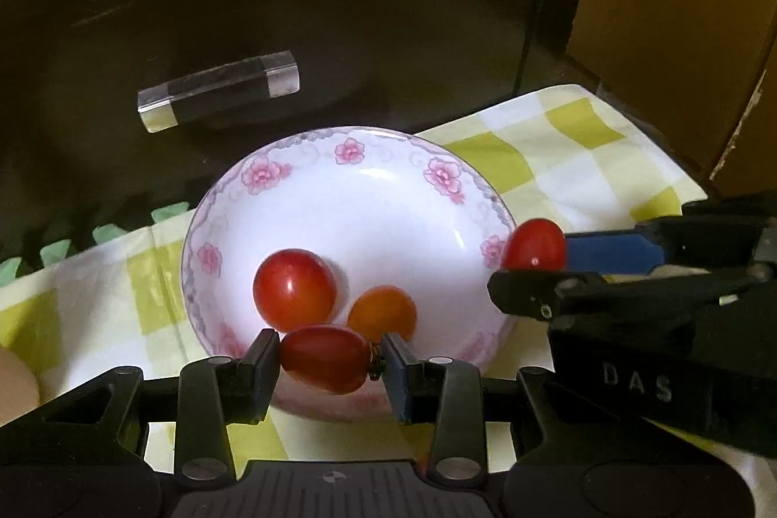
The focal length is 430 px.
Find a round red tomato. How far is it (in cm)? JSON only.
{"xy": [295, 291], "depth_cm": 20.3}
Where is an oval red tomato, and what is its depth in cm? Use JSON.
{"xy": [326, 358], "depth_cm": 14.3}
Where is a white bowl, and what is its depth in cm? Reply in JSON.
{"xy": [364, 198], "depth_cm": 27.6}
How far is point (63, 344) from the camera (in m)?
0.23
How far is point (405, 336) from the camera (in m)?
0.20
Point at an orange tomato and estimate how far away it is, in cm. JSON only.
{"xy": [381, 314], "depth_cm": 20.4}
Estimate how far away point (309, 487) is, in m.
0.06
